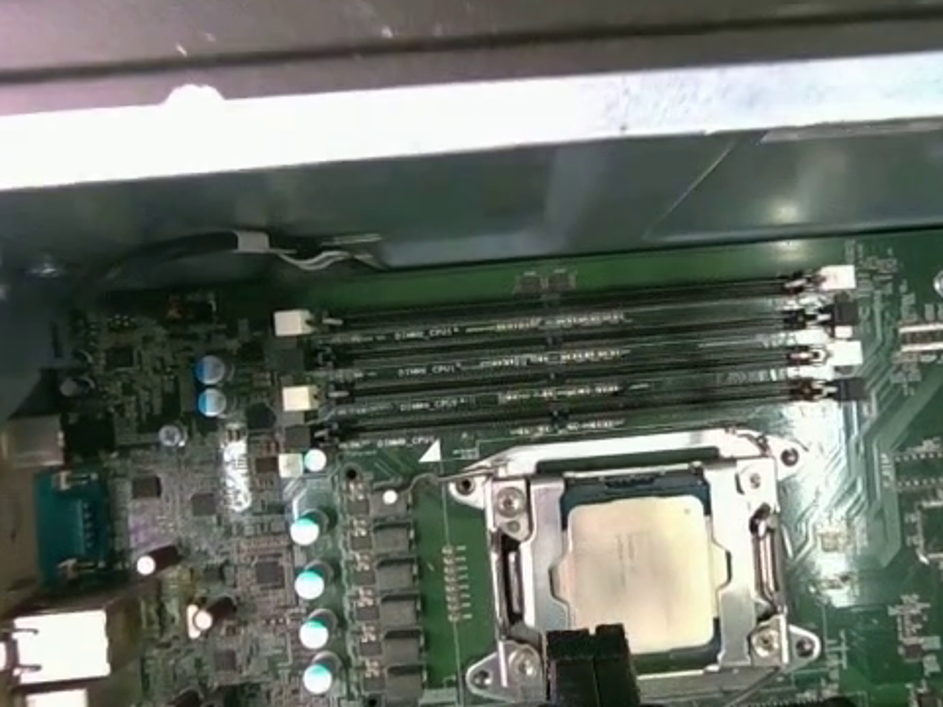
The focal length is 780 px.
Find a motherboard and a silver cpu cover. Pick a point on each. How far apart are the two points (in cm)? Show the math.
Motherboard: at (806, 462), depth: about 22.7 cm
Silver cpu cover: at (649, 535), depth: about 21.7 cm
Difference in the image plane: about 5.1 cm
Depth difference = 22.7 - 21.7 = 1.0 cm
Straight-line distance = sqrt(difference in the image plane^2 + depth difference^2) = sqrt(5.1^2 + 1.0^2) = 5.2 cm
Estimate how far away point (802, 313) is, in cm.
22.1
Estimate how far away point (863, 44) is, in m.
0.077
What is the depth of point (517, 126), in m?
0.076
